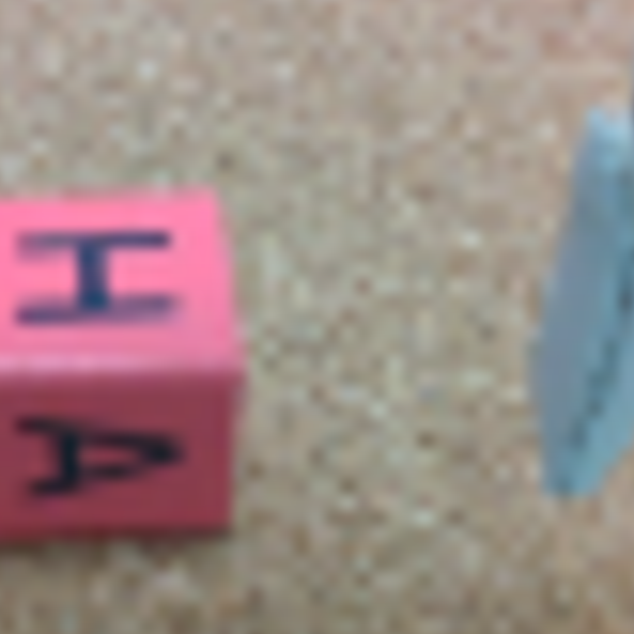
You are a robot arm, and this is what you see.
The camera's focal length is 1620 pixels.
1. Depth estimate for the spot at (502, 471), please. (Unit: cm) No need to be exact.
24 centimetres.
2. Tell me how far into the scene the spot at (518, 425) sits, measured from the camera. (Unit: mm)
Around 244 millimetres.
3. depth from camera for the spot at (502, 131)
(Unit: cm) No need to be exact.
The depth is 29 centimetres.
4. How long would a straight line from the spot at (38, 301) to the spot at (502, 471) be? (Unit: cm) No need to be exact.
Close to 7 centimetres.
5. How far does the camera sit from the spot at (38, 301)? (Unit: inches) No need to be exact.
Close to 8 inches.
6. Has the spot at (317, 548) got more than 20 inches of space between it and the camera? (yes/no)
No
